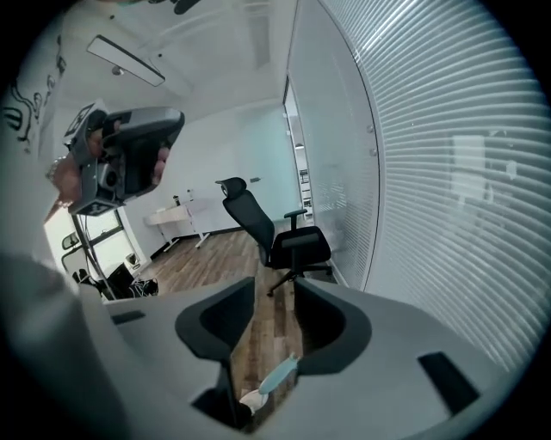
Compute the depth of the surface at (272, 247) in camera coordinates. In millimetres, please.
1184 millimetres
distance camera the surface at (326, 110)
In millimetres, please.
730 millimetres
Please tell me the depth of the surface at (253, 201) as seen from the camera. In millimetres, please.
1234 millimetres
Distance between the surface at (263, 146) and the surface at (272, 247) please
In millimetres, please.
1917 millimetres
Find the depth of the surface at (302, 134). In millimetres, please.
1369 millimetres
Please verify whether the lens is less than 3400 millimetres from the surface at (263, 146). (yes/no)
yes
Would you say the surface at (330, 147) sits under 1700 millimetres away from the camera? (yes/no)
yes
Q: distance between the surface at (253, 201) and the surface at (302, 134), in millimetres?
987 millimetres
